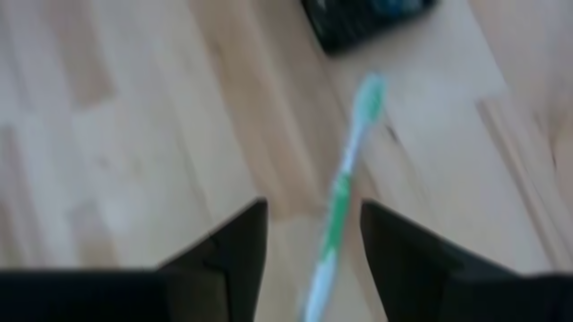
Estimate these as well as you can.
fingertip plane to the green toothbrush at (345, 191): 82 millimetres
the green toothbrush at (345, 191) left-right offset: right by 29 millimetres
